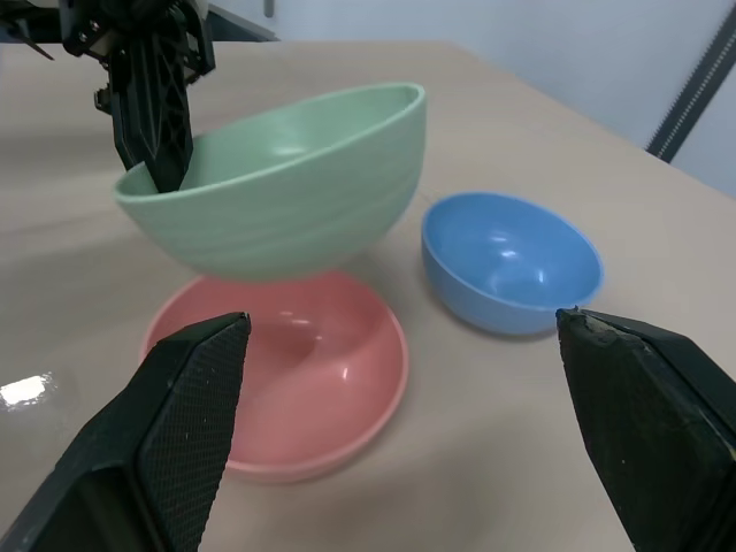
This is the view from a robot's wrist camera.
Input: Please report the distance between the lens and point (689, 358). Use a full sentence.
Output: From where the picture was taken, point (689, 358) is about 6.8 cm away.
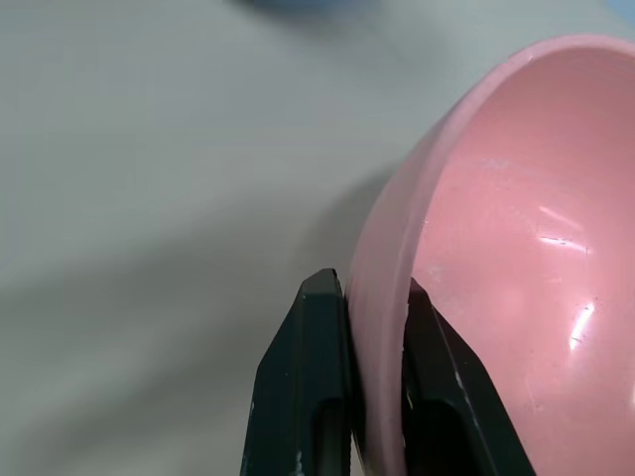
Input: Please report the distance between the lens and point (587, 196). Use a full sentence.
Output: From where the picture was taken, point (587, 196) is about 13.9 cm away.
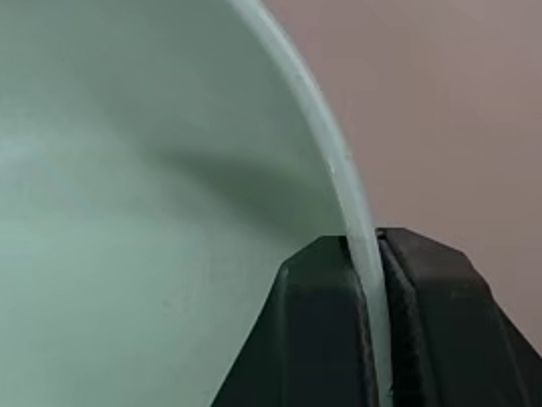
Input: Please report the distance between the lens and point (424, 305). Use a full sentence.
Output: From where the picture was taken, point (424, 305) is about 7.3 cm away.
